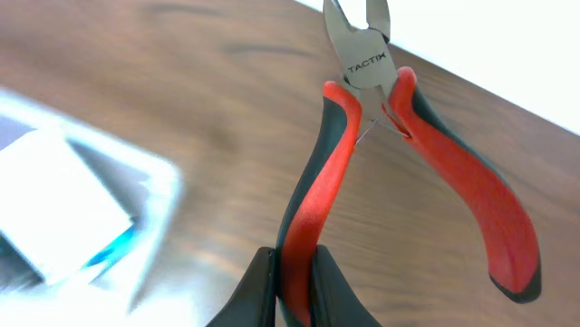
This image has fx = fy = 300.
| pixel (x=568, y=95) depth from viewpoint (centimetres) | 35.9 |
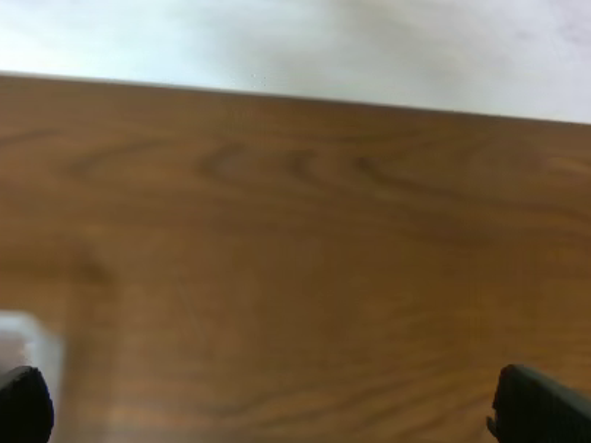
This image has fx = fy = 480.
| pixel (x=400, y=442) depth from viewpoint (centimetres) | 44.1 |
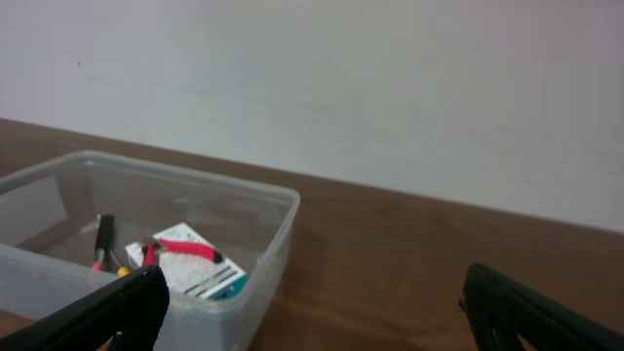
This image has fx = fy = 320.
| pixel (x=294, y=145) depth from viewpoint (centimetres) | 64.0 |
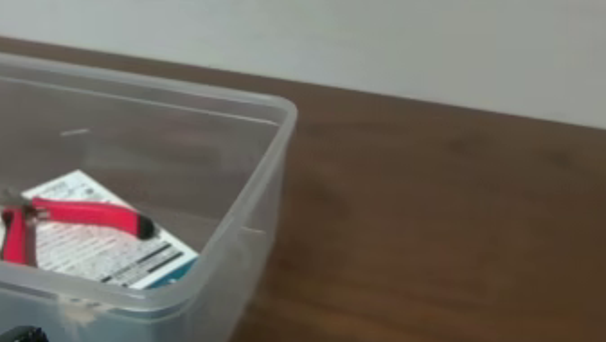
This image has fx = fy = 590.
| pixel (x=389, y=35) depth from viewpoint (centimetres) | 59.1 |
